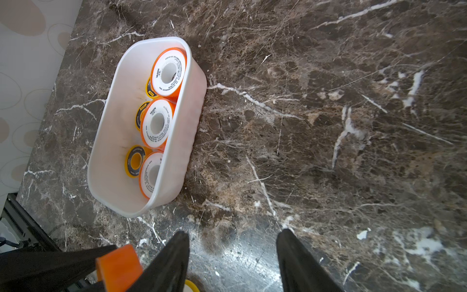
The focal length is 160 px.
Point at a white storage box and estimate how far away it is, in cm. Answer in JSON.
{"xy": [114, 187], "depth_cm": 27.5}
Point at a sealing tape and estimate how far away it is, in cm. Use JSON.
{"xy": [167, 73], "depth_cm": 25.7}
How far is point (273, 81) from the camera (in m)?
0.237
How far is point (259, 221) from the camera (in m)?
0.211
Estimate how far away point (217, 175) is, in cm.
24.6
